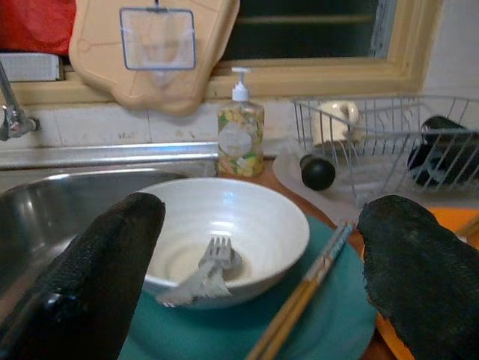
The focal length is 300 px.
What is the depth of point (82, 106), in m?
0.614
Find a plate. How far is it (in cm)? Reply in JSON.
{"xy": [334, 328], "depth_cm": 20.8}
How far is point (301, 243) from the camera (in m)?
0.232
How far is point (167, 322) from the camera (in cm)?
22.8
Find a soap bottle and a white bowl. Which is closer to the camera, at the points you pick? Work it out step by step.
Soap bottle: pixel (240, 118), depth ≈ 50.3 cm
White bowl: pixel (266, 228), depth ≈ 28.7 cm
Comparison: 28.7 < 50.3
Closer to the camera: white bowl
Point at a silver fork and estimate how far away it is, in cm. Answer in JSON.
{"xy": [213, 286], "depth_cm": 17.8}
